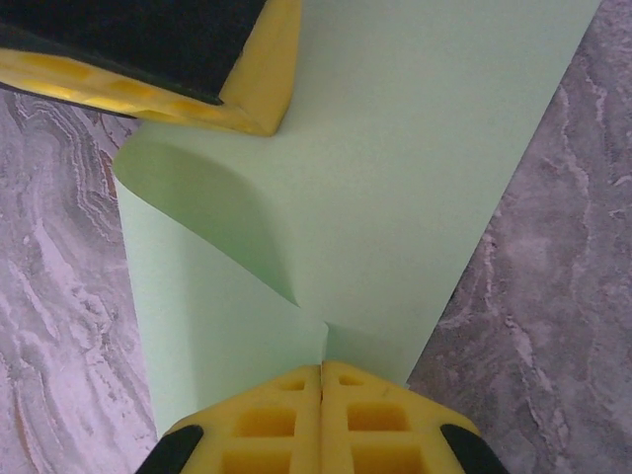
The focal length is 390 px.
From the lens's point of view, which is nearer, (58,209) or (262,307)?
(262,307)

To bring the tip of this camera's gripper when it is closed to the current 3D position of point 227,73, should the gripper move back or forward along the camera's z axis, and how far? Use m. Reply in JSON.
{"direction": "back", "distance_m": 0.024}

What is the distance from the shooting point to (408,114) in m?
0.099

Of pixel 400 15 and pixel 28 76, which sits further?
pixel 400 15

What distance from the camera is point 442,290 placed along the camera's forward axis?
93mm

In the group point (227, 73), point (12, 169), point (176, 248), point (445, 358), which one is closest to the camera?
point (227, 73)

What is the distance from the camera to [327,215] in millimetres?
101

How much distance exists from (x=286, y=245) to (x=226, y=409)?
46 millimetres

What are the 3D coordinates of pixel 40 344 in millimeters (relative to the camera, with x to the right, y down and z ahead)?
(-87, 34, 120)

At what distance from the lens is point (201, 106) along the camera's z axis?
79mm

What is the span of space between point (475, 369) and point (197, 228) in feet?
0.267

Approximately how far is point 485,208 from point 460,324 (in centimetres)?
2.8

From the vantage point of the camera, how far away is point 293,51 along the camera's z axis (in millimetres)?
92

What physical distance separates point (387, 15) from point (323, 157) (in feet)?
0.141

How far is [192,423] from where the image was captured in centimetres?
6.5

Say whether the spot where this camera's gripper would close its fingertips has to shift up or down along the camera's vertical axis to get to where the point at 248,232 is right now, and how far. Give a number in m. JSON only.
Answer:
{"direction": "up", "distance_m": 0.037}

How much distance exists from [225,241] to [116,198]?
4.2 cm

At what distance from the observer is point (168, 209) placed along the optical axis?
0.114m

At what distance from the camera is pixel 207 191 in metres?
0.111

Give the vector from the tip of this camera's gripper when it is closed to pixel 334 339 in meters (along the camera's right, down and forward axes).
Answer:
(0.003, -0.010, 0.004)

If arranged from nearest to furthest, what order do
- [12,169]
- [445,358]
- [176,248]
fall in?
[445,358], [176,248], [12,169]

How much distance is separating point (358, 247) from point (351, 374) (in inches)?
1.23

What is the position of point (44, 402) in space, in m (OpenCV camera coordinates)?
(-0.083, 0.051, 0.117)

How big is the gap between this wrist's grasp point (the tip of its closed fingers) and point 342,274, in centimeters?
2.7

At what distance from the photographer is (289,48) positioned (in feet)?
0.288

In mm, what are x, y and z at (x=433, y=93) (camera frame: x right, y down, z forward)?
(30, -37, 98)

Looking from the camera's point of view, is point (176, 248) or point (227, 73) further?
point (176, 248)
